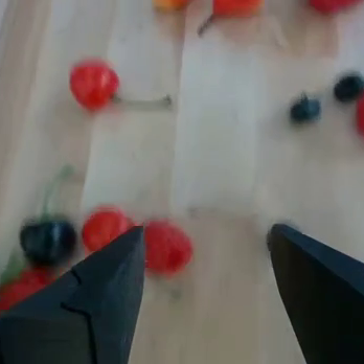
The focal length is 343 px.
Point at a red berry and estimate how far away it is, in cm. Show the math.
Location: (166, 248)
Edges: (168, 220), (170, 275)
Size in the image = sqrt((170 - 168)**2 + (275 - 220)**2) = 55 px
Actual size ~ 2.4 cm
Depth = focal length * actual size / size in the image = 343 * 2.4 / 55 = 15.0 cm
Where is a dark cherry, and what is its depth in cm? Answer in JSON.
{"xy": [47, 240], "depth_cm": 15.3}
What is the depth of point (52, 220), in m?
0.157
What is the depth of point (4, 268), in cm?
16.8
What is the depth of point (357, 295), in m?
0.067
